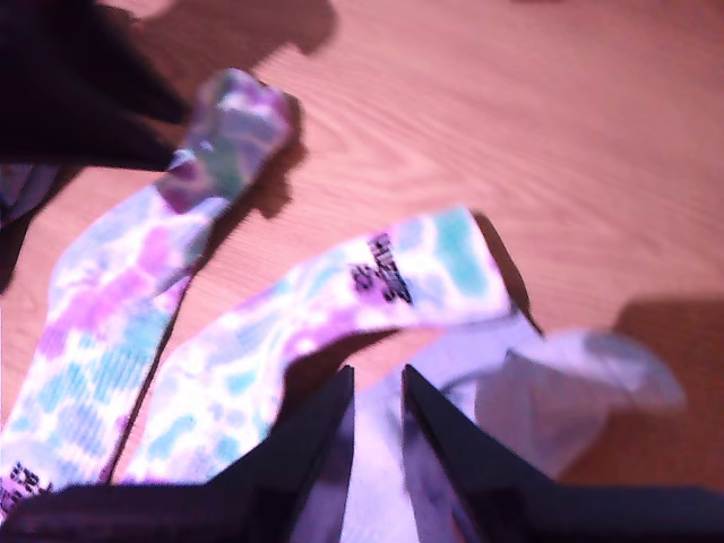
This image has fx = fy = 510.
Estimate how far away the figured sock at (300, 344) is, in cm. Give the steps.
Physical span ~ 20.3 cm
Endpoints: (144, 431), (484, 244)
Span in pixels = sqrt((484 - 144)**2 + (431 - 244)**2) = 388 px
Distance from the camera = focal length * physical span / span in pixels = 510 * 20.3 / 388 = 26.7 cm
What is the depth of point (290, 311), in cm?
26.4
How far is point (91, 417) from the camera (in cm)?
28.2
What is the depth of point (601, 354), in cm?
18.9
